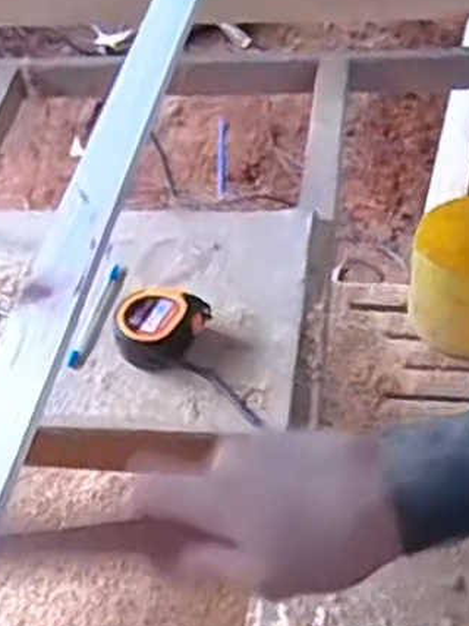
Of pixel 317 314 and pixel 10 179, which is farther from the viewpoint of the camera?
pixel 10 179

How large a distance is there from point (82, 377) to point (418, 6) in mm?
684

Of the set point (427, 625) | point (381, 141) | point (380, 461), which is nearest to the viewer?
point (380, 461)

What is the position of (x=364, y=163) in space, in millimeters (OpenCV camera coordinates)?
(335, -383, 2355)

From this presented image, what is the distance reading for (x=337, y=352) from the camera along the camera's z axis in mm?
1263

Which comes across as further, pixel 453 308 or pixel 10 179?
pixel 10 179

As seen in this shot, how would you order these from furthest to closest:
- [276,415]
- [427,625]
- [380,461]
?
1. [276,415]
2. [427,625]
3. [380,461]

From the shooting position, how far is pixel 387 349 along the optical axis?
1276mm

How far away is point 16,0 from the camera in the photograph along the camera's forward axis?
4.331 ft

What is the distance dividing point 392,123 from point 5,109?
58.37 inches

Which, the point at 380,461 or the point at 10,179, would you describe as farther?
the point at 10,179

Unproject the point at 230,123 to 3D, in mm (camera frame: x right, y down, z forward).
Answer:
(-9, -509, 2490)

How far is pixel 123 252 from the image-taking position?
0.941 meters

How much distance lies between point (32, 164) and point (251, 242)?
1616 millimetres

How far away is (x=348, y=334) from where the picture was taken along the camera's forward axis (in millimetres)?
1278

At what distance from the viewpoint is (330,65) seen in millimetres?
1153

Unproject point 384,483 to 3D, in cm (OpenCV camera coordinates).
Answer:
(6.4, 7.2, 37.7)

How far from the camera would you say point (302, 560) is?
15.20 inches

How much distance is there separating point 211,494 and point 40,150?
86.67 inches

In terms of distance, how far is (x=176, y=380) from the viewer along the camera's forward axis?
2.655 ft

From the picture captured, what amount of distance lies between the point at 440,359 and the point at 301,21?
49.6 centimetres

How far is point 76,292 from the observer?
0.666 m

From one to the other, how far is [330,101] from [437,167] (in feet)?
4.309
